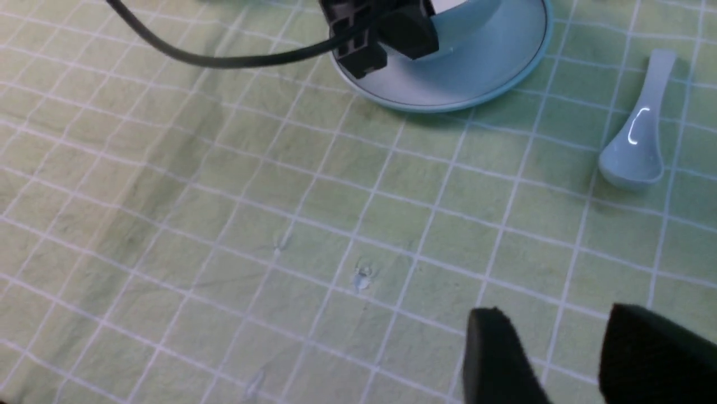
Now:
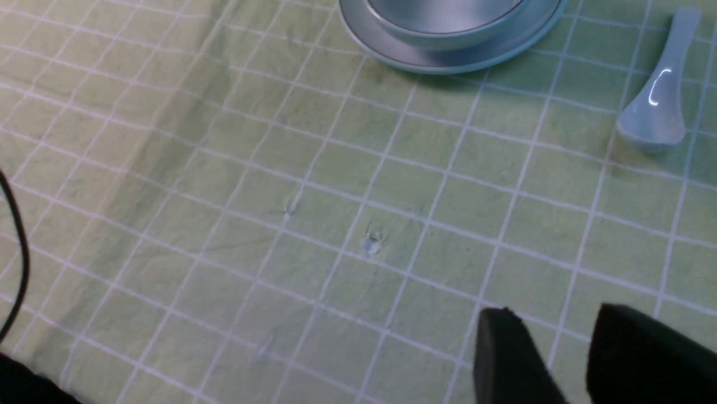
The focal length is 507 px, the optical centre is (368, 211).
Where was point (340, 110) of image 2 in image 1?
[330, 147]
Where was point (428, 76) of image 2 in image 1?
[415, 114]
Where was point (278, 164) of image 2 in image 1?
[269, 199]
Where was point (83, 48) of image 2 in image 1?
[77, 85]
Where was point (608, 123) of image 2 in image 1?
[589, 161]
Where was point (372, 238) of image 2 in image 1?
[361, 273]
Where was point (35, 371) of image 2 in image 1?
out of view
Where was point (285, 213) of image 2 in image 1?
[276, 249]
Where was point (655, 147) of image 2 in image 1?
[635, 185]
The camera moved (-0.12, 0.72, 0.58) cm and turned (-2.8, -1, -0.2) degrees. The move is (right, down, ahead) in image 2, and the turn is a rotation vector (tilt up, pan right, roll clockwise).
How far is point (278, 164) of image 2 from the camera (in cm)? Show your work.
Same point in image 1: (269, 199)
Lens distortion: small
With the camera's turn undone = (269, 199) rotated by (2.8, 1, 0.2) degrees = (278, 174)
Disparity in y = 174 − 164 = 10 px
Pixels from centre = 174 − 211 = -37 px
Depth = (focal length × move down − pixels from centre × move ahead) / disparity = (507 × 0.72 − (-37) × 0.58) / 10 = (365.04 − (-21.46)) / 10 = 386.5 / 10 = 38.6 cm
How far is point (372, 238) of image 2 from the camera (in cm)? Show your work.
Same point in image 1: (361, 273)
Lens distortion: small
With the camera's turn undone = (361, 273) rotated by (2.8, 1, 0.2) degrees = (370, 248)
Disparity in y = 248 − 238 = 10 px
Pixels from centre = 248 − 211 = 37 px
Depth = (focal length × move down − pixels from centre × move ahead) / disparity = (507 × 0.72 − 37 × 0.58) / 10 = (365.04 − 21.46) / 10 = 343.58 / 10 = 34.4 cm
